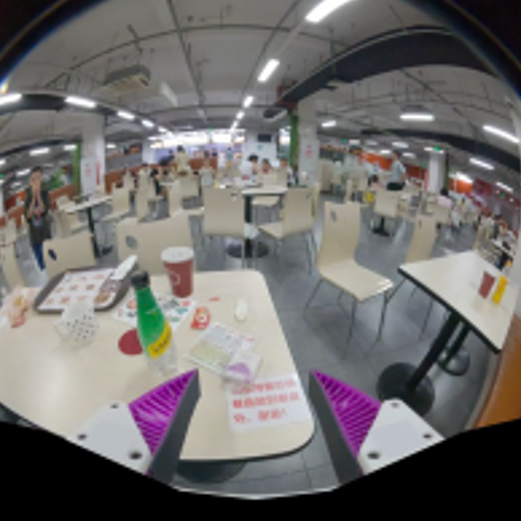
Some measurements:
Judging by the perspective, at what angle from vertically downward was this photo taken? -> 64 degrees.
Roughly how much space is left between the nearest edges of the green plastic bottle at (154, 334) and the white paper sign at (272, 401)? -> 0.102 m.
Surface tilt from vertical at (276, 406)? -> 89 degrees.
